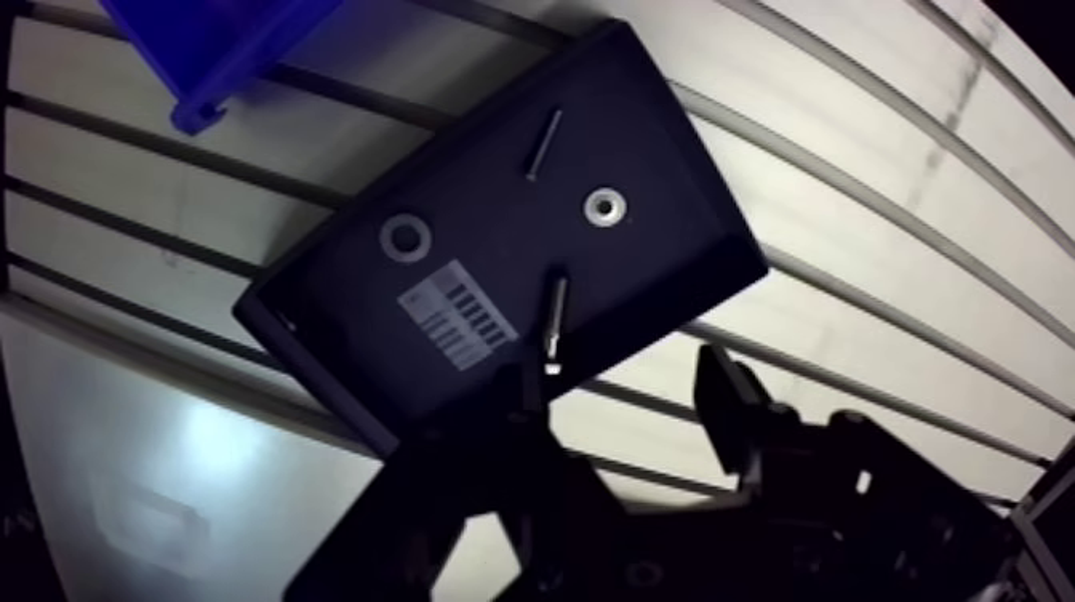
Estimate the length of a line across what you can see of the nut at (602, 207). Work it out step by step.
Actual span ~ 1.8 cm
Edge pixels: (584, 207), (626, 207)
Apparent span = 626 - 584 = 42 px
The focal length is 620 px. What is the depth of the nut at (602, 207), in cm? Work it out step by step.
Distance = focal length * actual span / apparent span = 620 * 1.8 / 42 = 26.6 cm
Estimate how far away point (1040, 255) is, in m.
0.277
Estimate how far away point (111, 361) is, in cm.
29.6
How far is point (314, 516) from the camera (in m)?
0.354
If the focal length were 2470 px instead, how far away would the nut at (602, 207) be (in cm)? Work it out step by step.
Distance = focal length * actual span / apparent span = 2470 * 1.8 / 42 = 105.9 cm
